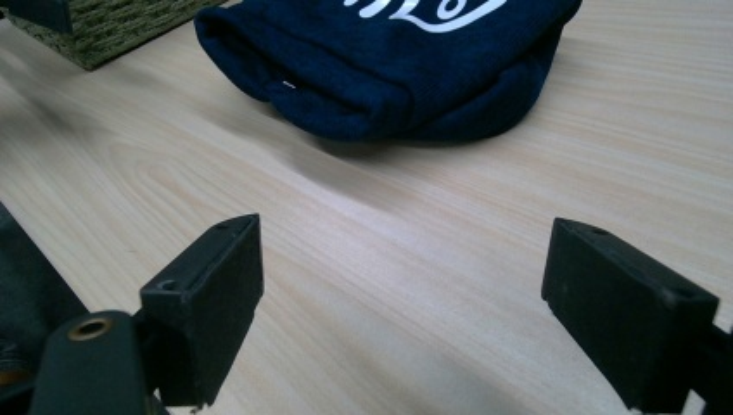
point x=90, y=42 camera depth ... 13.3 inches
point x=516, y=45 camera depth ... 7.6 inches
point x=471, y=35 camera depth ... 8.2 inches
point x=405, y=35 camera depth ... 8.6 inches
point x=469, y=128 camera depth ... 7.5 inches
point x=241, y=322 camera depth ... 3.2 inches
